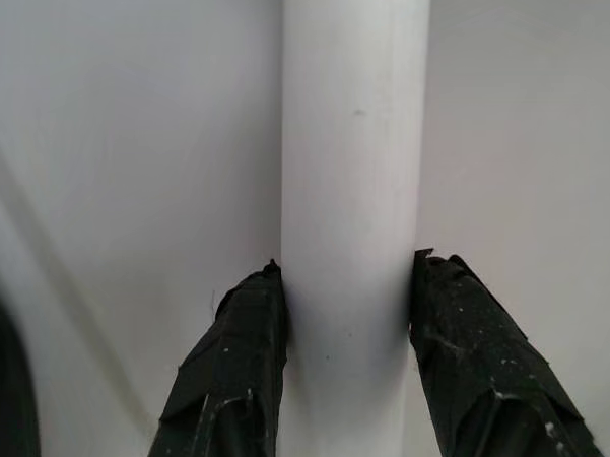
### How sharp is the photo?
The photo is somewhat soft and grainy, with a blurry background.

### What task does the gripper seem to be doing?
Gripping a white pole

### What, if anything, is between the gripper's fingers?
A smooth white cylindrical pole or tube is between the gripper's fingers.

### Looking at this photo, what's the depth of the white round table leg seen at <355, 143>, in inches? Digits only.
3.0

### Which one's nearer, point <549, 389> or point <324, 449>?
point <549, 389>

